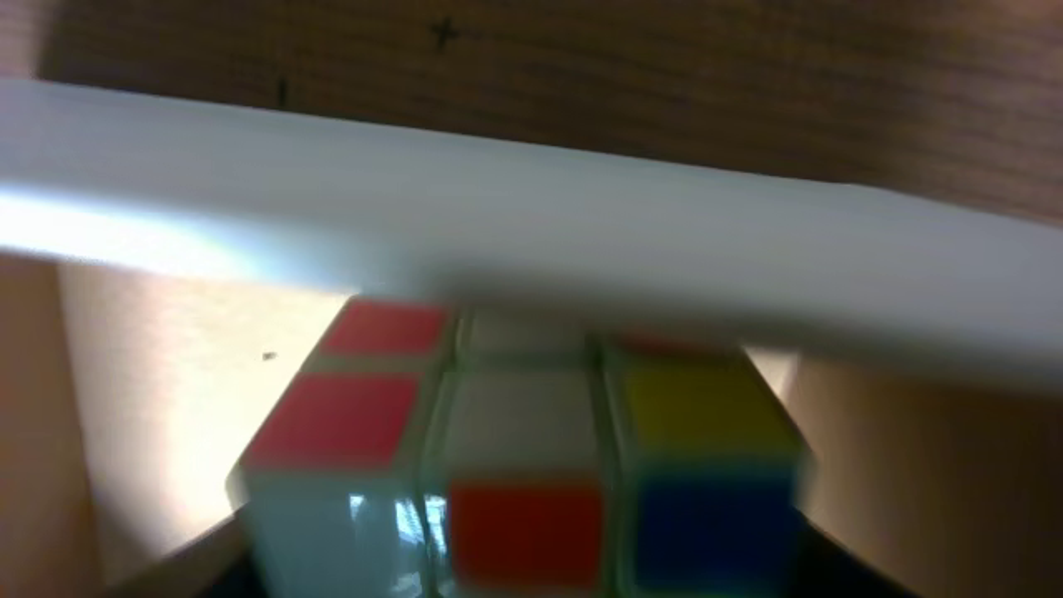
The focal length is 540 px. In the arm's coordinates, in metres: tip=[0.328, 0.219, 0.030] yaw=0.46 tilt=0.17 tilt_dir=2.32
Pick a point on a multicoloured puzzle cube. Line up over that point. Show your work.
Multicoloured puzzle cube: pixel (524, 449)
Where the gripper would land: (535, 390)
Gap right in the picture ≈ 0.001 m
Gap up in the picture ≈ 0.027 m, after correcting for the viewing angle (in raw pixels, the point is below the landing spot)
Picture right, in the arm's axes = (cos(yaw), sin(yaw)) = (cos(0.46), sin(0.46)) = (0.896, 0.444)
Picture up, in the arm's axes = (-sin(yaw), cos(yaw)) = (-0.444, 0.896)
Move = gap right * picture right + gap up * picture up = 0.001 * (0.896, 0.444) + 0.027 * (-0.444, 0.896) = (-0.011, 0.025) m
Goal = tip + move = (0.328, 0.219) + (-0.011, 0.025) = (0.317, 0.244) m
Distance to move = sqrt((-0.011)^2 + 0.025^2) = 0.027 m
Lined up already (within 0.02 m)? 0.027 >= 0.02, so no
